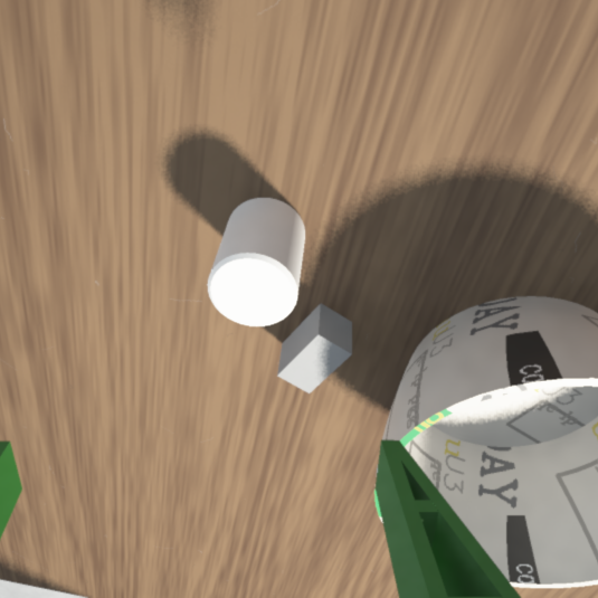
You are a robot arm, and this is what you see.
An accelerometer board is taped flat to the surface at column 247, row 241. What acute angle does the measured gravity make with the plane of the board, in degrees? 0
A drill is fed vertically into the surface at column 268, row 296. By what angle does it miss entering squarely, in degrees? 0
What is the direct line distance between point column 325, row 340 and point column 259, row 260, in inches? 2.3
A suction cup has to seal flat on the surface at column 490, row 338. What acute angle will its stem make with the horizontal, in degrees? 15
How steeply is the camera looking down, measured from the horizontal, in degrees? 52
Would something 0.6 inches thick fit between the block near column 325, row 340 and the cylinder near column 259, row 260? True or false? True
